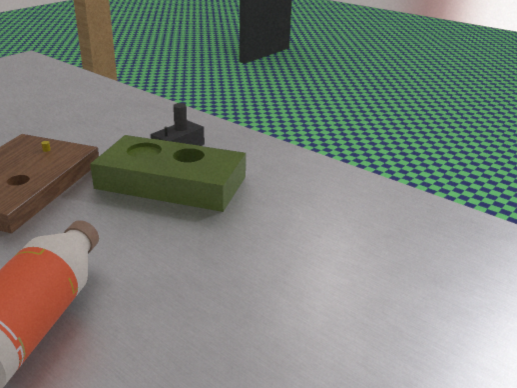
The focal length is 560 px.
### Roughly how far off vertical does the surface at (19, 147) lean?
90 degrees.

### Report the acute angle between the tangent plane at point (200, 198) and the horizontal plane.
90 degrees.

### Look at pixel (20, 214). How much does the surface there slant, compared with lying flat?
90 degrees.

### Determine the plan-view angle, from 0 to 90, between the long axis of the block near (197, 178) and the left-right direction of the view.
16 degrees.

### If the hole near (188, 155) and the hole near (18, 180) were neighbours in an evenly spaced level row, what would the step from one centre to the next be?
7.6 inches.

